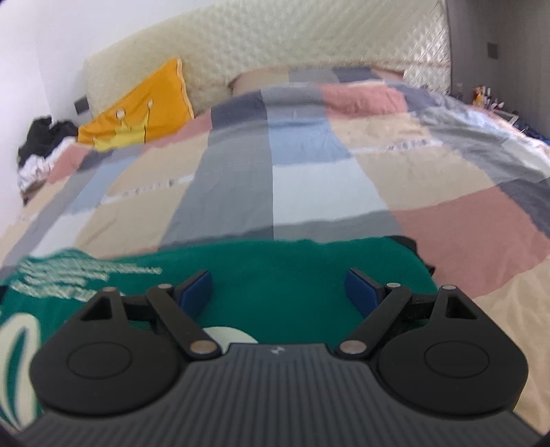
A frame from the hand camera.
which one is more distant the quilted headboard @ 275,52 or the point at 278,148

the quilted headboard @ 275,52

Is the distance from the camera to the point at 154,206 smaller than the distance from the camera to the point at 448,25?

yep

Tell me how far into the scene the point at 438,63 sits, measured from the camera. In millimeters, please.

857 mm

